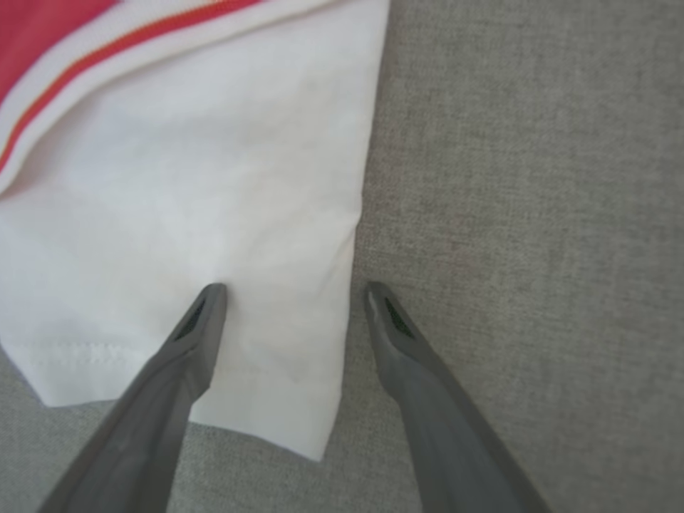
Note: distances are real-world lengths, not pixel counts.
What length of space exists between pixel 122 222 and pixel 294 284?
0.054m

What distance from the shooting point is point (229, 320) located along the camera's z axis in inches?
3.76

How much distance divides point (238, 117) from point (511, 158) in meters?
0.071

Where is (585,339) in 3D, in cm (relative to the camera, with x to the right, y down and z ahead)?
(5.9, 2.0, 8.9)

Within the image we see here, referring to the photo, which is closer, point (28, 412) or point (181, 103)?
point (181, 103)

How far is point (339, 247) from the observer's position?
3.68 inches

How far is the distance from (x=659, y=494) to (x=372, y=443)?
0.067 metres

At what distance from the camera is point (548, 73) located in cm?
9.6

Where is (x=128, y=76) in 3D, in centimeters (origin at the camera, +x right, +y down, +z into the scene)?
(-5.2, -4.4, 7.9)

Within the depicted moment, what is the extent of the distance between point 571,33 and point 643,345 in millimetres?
82

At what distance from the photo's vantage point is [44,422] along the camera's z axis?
0.345 ft

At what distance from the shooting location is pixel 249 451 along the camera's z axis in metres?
0.095

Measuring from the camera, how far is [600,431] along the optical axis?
0.286 feet

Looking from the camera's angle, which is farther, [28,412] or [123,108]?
[28,412]

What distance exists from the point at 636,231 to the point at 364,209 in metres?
0.066

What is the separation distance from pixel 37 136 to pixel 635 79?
0.155 meters

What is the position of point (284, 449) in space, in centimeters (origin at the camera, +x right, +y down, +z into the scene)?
(-1.6, 5.3, 9.4)

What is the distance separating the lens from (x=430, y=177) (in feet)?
0.314

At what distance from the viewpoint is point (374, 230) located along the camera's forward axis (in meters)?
0.096

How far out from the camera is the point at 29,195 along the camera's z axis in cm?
9.2
